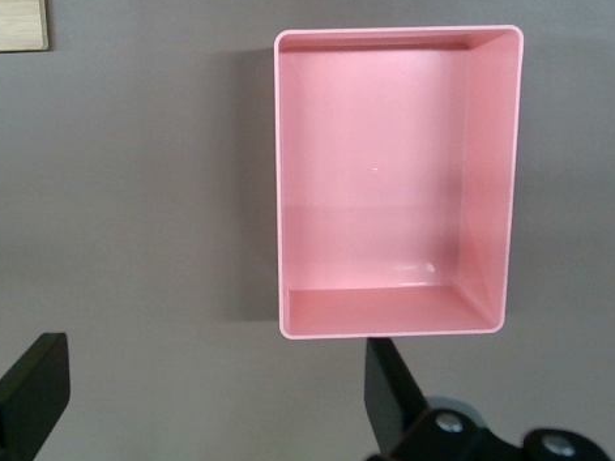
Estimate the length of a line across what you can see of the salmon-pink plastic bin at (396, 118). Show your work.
Real span ≈ 25.3 cm
Edges: (277, 184), (513, 179)
Span in pixels = √((513 − 277)² + (184 − 179)²) = 236 px
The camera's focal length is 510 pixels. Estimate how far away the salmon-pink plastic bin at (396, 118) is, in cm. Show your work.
Depth = focal length × real span / span in pixels = 510 × 25.3 / 236 = 54.7 cm
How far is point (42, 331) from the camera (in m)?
0.640
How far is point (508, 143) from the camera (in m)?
0.521
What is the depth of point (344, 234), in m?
0.618
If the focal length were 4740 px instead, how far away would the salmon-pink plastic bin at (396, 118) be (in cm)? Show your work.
Depth = focal length × real span / span in pixels = 4740 × 25.3 / 236 = 508.1 cm
